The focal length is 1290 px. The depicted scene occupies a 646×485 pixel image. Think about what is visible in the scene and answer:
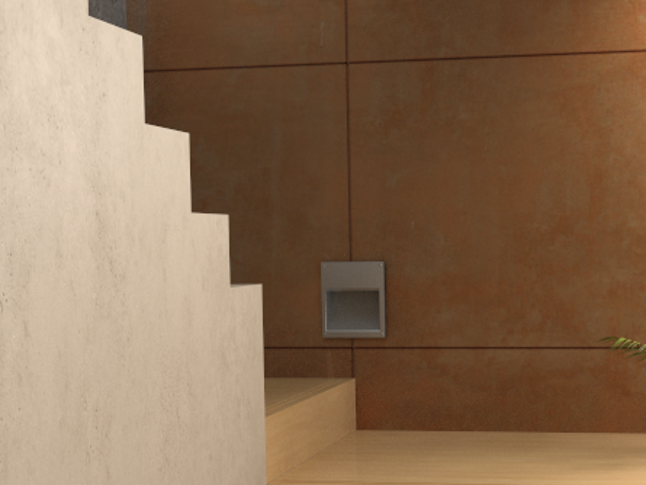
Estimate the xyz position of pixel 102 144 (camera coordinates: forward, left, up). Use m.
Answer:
(2.54, 0.42, 0.19)

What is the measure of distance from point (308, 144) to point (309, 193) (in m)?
0.17

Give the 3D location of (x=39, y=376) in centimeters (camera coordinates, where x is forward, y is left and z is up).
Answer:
(227, 49, -23)

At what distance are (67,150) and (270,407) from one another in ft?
4.83

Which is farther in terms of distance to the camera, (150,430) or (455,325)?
(455,325)

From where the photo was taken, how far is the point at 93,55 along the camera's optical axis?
2.52 metres

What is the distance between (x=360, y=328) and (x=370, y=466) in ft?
2.63

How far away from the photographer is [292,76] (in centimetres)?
448

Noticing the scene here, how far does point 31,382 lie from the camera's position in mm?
2244

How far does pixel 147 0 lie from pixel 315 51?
0.63 meters

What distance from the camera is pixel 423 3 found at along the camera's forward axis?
4.36m

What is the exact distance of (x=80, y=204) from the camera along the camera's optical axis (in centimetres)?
244

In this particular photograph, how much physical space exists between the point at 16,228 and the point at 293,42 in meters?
2.40

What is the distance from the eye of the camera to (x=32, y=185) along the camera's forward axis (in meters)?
2.27

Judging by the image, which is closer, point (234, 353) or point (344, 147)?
point (234, 353)

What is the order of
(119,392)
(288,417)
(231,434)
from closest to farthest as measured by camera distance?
(119,392), (231,434), (288,417)

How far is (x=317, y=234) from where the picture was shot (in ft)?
14.6

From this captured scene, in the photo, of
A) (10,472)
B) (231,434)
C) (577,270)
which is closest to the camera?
(10,472)

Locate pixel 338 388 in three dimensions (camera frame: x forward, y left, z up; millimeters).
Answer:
(4215, -53, -479)

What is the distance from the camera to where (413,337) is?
14.3 ft

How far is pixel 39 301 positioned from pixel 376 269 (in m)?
2.21

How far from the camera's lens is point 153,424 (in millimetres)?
2741

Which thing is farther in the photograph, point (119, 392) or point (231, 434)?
point (231, 434)
